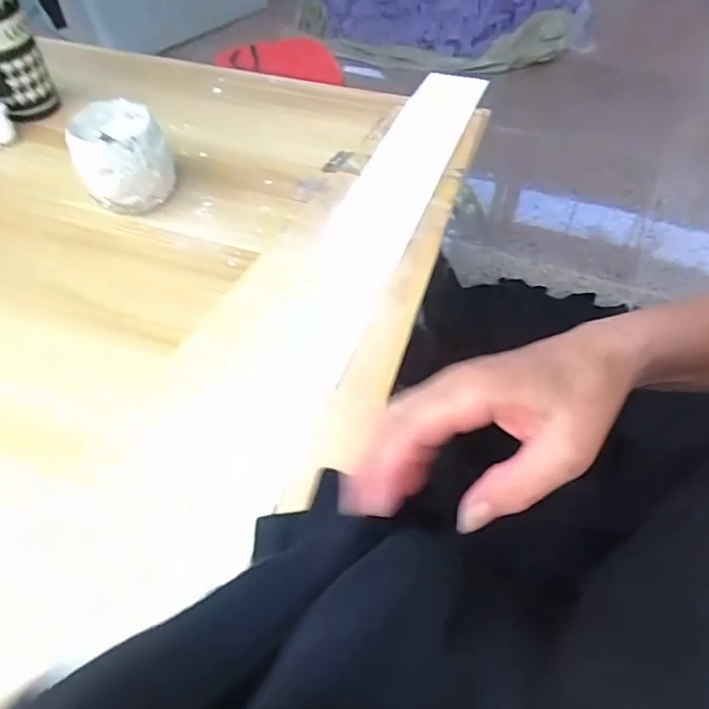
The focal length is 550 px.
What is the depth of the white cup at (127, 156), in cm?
54.0
